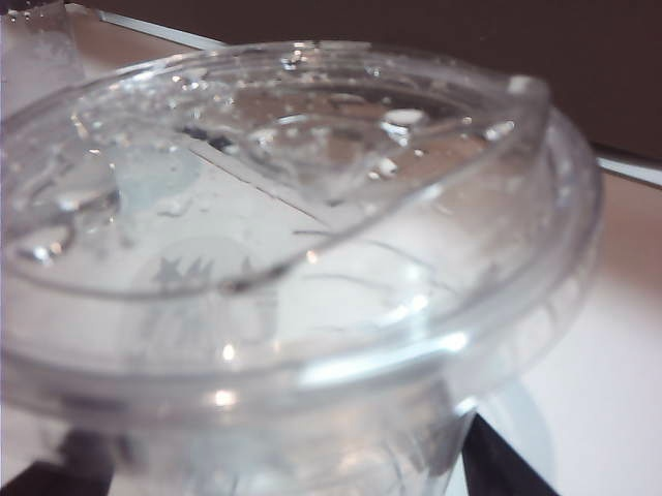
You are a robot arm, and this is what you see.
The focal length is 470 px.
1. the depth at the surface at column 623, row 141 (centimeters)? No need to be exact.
Approximately 28 centimeters.
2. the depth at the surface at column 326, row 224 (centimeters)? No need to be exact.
Approximately 27 centimeters.
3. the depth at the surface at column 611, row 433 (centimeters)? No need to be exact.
Approximately 16 centimeters.
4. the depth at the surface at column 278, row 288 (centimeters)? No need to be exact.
Approximately 23 centimeters.
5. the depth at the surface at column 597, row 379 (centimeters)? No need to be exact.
Approximately 18 centimeters.
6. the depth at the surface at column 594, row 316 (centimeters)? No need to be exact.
Approximately 21 centimeters.
